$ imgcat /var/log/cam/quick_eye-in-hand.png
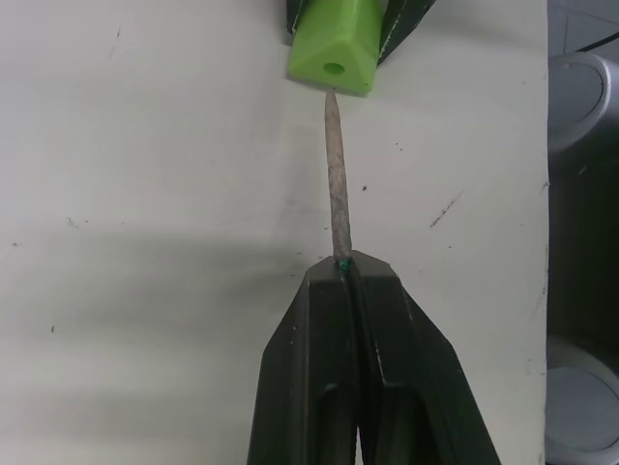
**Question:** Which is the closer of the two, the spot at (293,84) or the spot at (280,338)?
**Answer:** the spot at (280,338)

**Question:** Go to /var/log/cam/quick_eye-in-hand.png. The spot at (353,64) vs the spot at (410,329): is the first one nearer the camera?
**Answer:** no

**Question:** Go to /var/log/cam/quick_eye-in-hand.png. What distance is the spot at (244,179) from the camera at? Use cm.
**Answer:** approximately 13.5 centimetres

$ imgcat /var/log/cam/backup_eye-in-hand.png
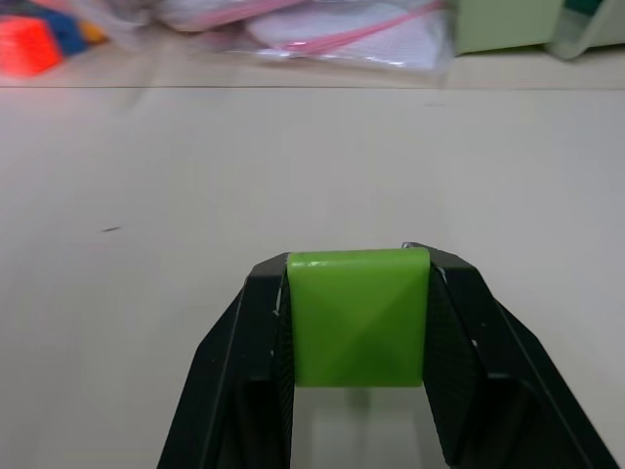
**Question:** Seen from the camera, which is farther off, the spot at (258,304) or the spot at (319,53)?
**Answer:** the spot at (319,53)

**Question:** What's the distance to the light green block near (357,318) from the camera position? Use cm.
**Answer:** approximately 8.0 centimetres

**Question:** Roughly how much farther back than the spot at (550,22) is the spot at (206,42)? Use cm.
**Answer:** approximately 7.7 centimetres

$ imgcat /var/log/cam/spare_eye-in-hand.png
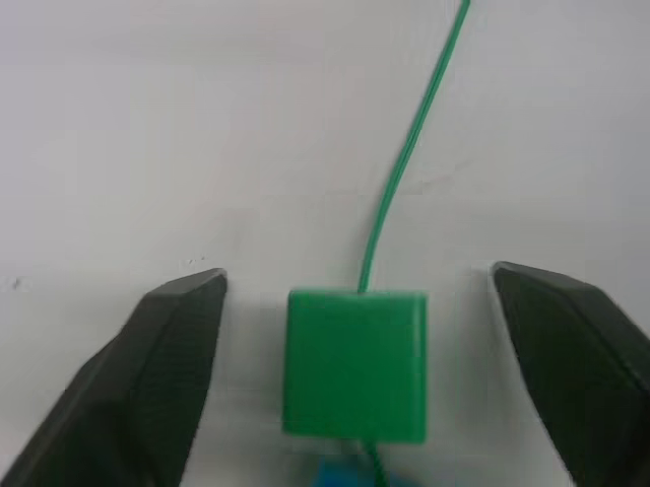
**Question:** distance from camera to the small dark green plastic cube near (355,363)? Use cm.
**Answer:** approximately 7.6 centimetres

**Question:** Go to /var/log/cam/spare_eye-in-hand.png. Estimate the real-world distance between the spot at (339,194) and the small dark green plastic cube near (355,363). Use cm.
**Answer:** approximately 6.0 centimetres

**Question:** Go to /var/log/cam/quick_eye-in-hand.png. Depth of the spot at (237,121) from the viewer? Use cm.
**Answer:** approximately 13.8 centimetres

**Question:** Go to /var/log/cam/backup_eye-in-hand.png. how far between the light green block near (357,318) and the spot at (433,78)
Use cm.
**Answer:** approximately 26.5 centimetres

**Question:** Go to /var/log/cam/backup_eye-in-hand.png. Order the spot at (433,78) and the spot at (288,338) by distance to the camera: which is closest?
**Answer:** the spot at (288,338)

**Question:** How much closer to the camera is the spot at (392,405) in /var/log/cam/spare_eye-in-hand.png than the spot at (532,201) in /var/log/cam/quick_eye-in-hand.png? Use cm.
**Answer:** 7.5 centimetres

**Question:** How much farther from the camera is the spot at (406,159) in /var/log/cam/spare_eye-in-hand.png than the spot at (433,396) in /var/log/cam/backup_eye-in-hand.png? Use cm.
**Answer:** 4.2 centimetres

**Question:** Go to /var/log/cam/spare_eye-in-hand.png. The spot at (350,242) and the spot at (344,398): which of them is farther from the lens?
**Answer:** the spot at (350,242)

